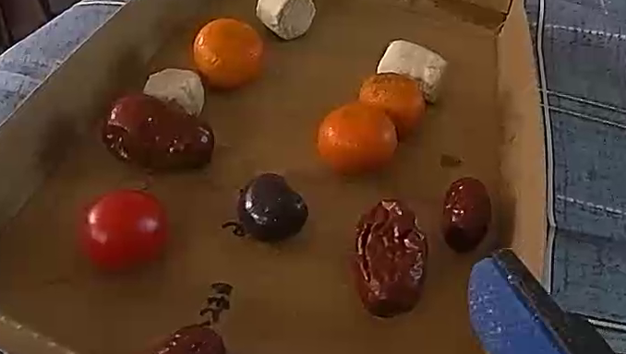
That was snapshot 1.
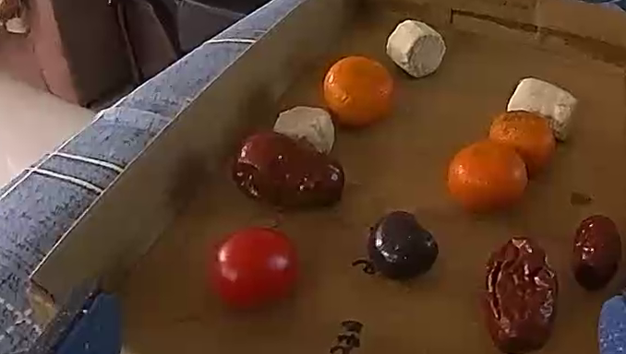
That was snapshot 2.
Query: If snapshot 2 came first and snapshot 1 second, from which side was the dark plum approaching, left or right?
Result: right
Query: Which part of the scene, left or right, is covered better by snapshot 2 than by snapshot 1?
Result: left
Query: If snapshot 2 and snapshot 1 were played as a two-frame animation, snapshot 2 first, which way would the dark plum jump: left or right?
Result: left
